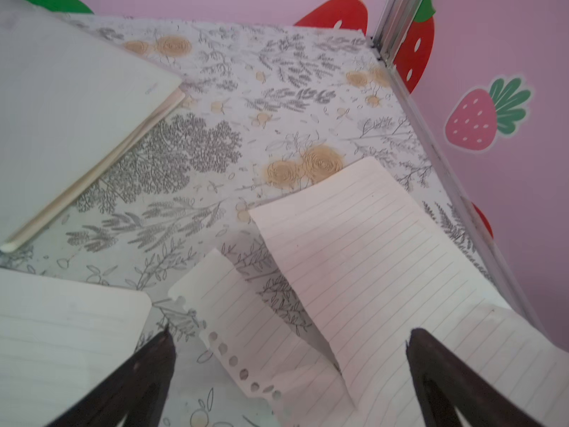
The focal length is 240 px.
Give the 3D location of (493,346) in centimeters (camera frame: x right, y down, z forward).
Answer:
(17.0, 10.0, 19.1)

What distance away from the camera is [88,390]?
0.14 metres

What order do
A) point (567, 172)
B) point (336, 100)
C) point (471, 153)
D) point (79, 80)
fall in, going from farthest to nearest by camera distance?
point (336, 100) → point (471, 153) → point (79, 80) → point (567, 172)

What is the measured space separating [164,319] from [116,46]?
276 mm

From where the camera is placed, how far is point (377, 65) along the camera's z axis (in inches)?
13.51

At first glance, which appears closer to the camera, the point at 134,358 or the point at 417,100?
the point at 134,358

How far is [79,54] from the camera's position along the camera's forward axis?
239mm

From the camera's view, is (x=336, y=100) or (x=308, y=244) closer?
(x=308, y=244)

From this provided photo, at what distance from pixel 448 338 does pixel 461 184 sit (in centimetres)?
15.5

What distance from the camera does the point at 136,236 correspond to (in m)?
0.18

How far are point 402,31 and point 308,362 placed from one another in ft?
1.28

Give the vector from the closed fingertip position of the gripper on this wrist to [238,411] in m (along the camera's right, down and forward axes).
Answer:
(-0.030, 0.059, 0.046)

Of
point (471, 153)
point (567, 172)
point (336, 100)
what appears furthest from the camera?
point (336, 100)

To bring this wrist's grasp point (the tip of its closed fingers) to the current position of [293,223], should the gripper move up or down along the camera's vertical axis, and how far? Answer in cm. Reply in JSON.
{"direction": "up", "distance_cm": 4.1}

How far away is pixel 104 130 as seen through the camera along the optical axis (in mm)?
207

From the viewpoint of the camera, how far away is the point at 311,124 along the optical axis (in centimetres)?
26.4

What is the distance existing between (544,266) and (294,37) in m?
0.37

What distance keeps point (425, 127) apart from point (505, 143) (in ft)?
0.29

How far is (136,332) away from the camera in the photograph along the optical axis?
15.0 centimetres

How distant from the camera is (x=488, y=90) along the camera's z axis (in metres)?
0.23

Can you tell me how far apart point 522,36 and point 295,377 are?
0.32 metres

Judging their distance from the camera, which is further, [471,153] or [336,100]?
[336,100]

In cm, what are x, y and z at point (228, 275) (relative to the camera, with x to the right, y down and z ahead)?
(-4.0, 4.1, 17.3)

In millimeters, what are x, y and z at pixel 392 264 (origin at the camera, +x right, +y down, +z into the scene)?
(93, 40, 204)

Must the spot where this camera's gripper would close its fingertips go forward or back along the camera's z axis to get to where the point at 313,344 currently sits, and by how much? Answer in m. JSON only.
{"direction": "forward", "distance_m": 0.070}

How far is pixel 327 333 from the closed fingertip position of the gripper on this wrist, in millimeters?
81

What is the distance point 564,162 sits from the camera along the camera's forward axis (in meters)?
0.18
